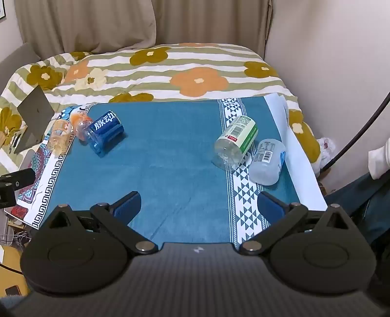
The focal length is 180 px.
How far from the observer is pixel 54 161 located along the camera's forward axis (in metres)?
0.361

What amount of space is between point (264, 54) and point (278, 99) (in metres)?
1.115

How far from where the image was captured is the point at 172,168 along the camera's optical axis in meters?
0.361

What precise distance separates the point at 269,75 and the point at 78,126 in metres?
0.958

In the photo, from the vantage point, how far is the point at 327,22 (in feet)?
1.777

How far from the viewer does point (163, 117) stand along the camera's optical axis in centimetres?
45.5

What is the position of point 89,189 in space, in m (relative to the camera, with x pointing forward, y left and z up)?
(0.325, 0.226, -0.080)

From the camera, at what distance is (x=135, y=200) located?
0.110 m

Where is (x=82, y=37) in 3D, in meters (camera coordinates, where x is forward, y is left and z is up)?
(1.125, 1.021, 1.011)

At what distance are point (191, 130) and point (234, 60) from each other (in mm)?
843

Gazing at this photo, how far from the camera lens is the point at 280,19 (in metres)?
0.929

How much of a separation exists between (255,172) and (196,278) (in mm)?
296

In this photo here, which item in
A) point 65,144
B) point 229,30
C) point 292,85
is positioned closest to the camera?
point 65,144

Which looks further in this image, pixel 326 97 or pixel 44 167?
pixel 326 97

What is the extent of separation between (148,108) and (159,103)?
34 millimetres

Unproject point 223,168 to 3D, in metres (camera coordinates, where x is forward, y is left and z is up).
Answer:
(0.361, -0.051, -0.036)

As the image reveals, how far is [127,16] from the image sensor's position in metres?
1.034

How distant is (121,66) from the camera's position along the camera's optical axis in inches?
39.78

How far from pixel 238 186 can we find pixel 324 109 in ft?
2.451

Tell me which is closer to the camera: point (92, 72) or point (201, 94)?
point (201, 94)

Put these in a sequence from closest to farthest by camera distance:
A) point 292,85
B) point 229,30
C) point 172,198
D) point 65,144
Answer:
point 172,198 → point 65,144 → point 292,85 → point 229,30

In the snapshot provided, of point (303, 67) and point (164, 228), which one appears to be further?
point (303, 67)

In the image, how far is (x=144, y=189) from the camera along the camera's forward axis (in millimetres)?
331
